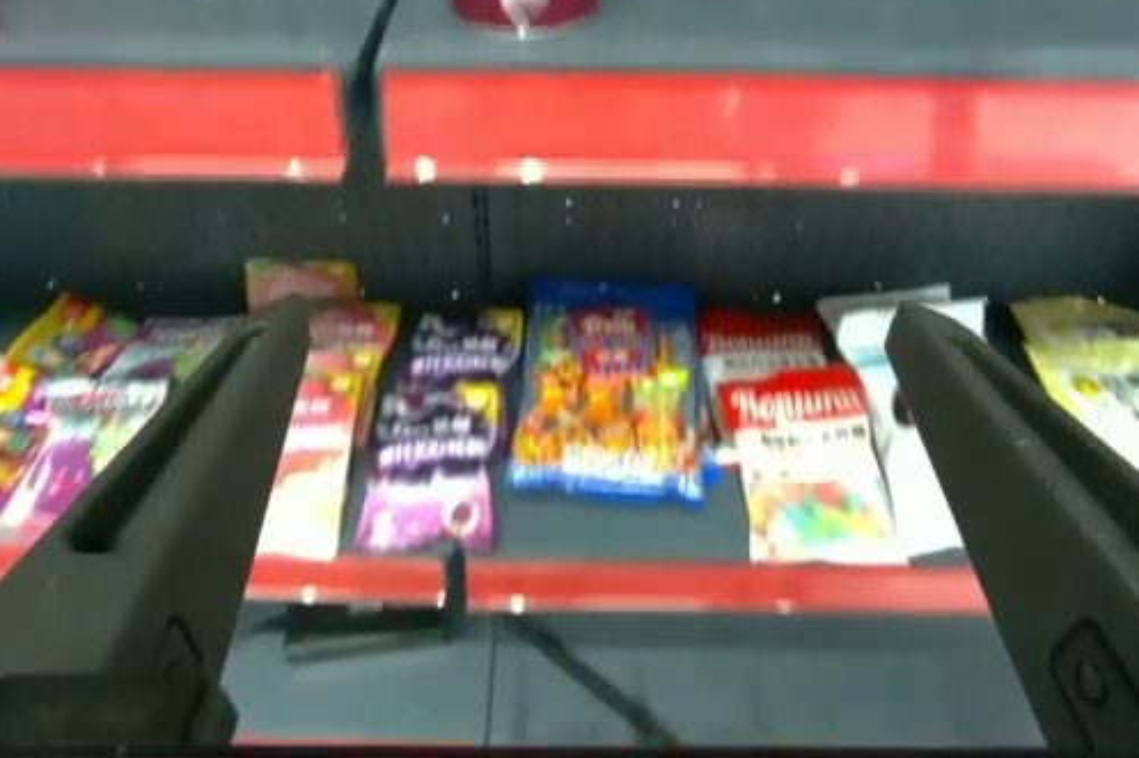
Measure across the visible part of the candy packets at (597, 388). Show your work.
Actual size ≈ 15.0 cm
Opposite edges: (524, 383), (698, 397)
Apparent size = √((698 - 524)² + (397 - 383)²) = 175 px
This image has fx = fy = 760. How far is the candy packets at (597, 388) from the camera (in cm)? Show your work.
Depth = focal length · actual size / apparent size = 760 · 15.0 / 175 = 65.1 cm
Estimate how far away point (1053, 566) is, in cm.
8.7
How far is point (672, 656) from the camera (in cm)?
89.8
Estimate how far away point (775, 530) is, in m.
0.582
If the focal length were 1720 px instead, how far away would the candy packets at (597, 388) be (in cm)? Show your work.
Depth = focal length · actual size / apparent size = 1720 · 15.0 / 175 = 147.4 cm
